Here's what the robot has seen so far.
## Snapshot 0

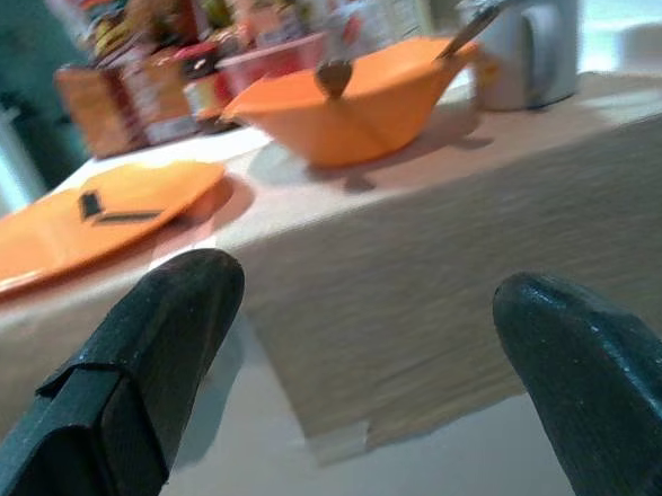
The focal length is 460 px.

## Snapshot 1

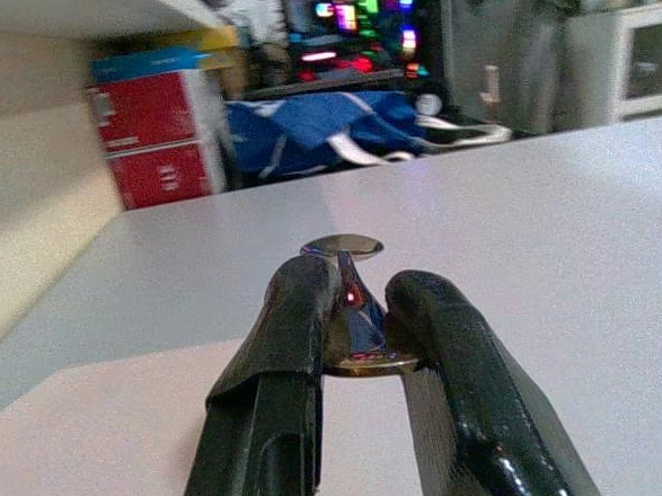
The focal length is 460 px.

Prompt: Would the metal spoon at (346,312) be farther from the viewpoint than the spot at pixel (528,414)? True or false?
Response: true

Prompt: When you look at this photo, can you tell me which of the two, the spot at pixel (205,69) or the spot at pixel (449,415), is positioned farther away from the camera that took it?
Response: spot at pixel (205,69)

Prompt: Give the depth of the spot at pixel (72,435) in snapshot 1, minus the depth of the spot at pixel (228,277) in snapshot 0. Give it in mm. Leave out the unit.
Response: 176

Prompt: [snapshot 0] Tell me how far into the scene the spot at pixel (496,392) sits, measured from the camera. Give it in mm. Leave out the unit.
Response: 344

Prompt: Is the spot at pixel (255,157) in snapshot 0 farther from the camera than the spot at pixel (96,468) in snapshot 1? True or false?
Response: true

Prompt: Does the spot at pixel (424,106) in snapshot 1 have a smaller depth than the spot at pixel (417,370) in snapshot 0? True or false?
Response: false

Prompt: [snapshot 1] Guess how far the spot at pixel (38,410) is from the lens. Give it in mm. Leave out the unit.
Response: 302

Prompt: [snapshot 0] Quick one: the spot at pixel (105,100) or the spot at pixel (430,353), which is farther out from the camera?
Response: spot at pixel (105,100)

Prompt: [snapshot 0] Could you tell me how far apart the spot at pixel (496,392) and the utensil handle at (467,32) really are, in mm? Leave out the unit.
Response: 260

